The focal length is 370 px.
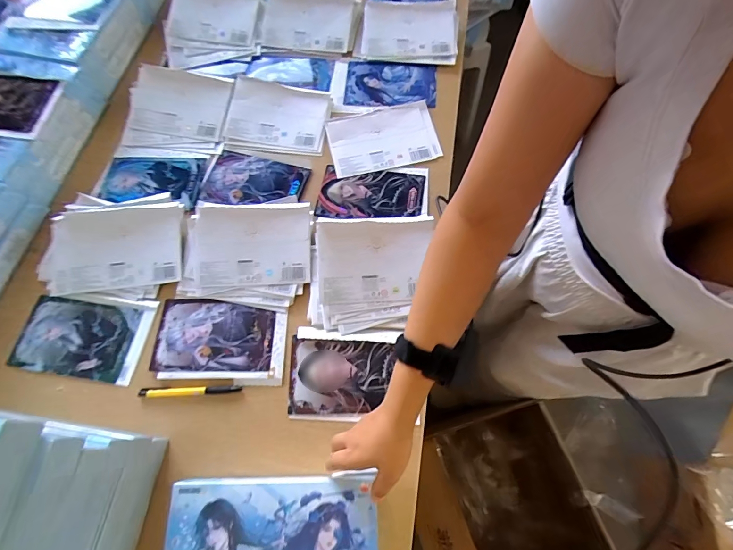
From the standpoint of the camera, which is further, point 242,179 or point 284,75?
point 284,75

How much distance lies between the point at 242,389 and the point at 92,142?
559mm

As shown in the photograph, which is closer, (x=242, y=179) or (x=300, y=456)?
(x=300, y=456)

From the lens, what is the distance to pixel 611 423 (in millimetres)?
1104

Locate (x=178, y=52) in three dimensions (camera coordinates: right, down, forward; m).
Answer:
(-0.389, -0.459, 0.755)

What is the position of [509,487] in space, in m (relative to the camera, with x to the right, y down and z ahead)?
(0.370, 0.550, 0.946)

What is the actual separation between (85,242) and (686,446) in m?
1.34

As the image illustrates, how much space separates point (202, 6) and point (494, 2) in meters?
0.82

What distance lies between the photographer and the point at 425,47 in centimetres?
72.2

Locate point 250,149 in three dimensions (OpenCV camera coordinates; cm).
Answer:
(-20.7, -22.5, 65.6)

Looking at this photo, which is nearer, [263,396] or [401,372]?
[401,372]

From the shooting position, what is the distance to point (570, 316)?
0.46 m

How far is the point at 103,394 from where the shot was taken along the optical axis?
0.51 meters

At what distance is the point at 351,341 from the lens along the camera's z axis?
0.52m

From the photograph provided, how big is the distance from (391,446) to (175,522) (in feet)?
0.91

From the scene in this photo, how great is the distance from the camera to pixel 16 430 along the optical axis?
11.52 inches

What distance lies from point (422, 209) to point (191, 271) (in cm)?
37.5

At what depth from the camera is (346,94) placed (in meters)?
0.70

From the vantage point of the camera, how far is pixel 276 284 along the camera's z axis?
55.4 cm

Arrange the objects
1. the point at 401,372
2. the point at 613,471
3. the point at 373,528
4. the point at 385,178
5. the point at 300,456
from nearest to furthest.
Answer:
the point at 401,372 < the point at 373,528 < the point at 300,456 < the point at 385,178 < the point at 613,471

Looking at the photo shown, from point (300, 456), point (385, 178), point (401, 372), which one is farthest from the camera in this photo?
point (385, 178)

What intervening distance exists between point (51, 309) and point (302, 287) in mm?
388

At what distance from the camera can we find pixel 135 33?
732 mm
